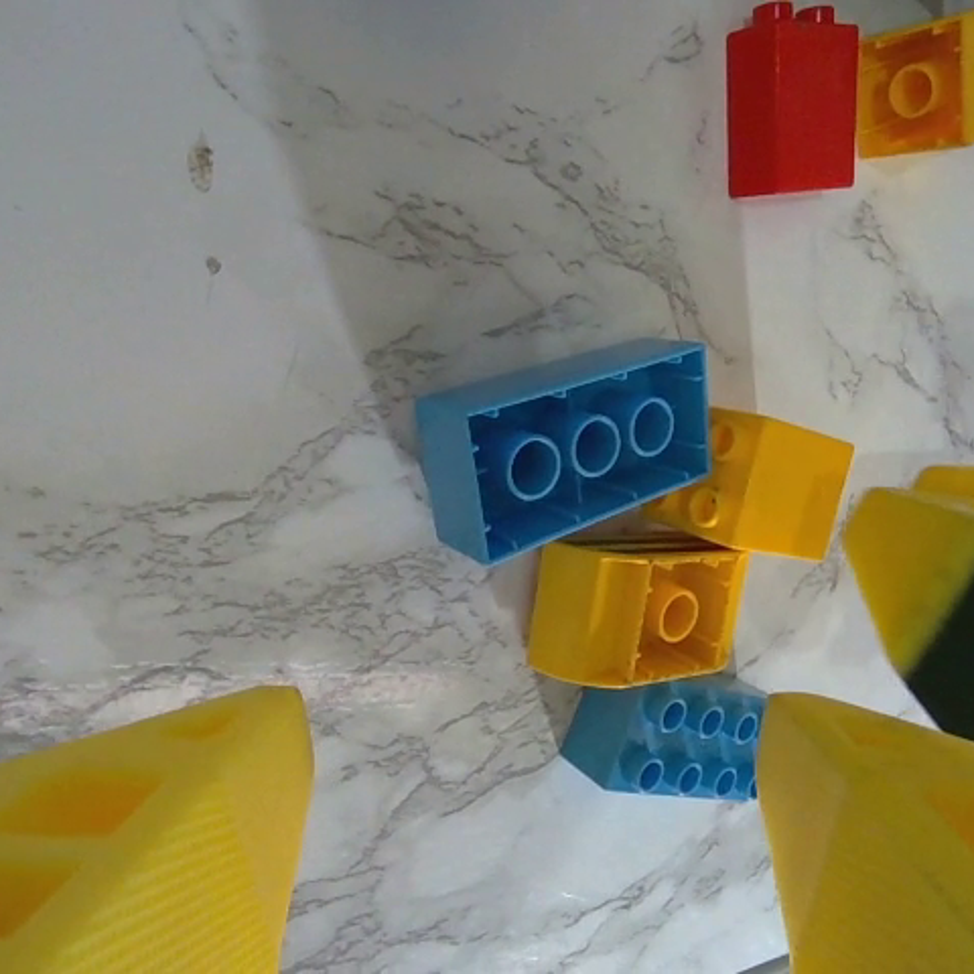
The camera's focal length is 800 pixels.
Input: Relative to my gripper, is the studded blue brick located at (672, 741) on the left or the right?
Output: Right.
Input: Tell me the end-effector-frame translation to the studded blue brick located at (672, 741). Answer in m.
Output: Right by 0.036m, then down by 0.088m, then forward by 0.079m.
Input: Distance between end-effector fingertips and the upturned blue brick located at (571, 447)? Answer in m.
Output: About 0.075m.
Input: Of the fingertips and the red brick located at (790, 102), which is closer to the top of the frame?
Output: The red brick located at (790, 102).
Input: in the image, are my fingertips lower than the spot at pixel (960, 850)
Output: No.
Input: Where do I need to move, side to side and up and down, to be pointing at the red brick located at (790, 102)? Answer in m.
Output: Right by 0.059m, then up by 0.059m.
